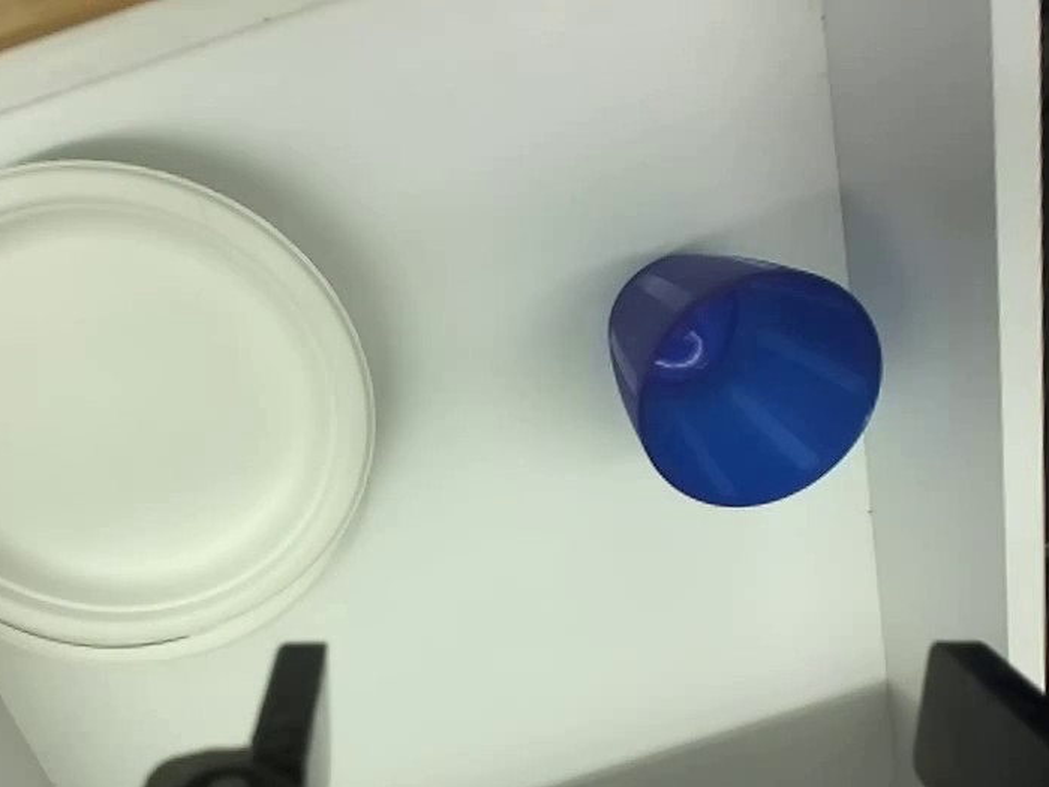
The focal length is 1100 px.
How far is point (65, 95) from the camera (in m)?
0.355
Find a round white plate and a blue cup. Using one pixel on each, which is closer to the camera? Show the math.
Round white plate: pixel (101, 380), depth ≈ 37.9 cm
Blue cup: pixel (747, 357), depth ≈ 33.4 cm
Compare the depths: 33.4 < 37.9
Answer: blue cup
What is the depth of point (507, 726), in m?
0.488
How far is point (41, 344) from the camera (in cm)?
37.2
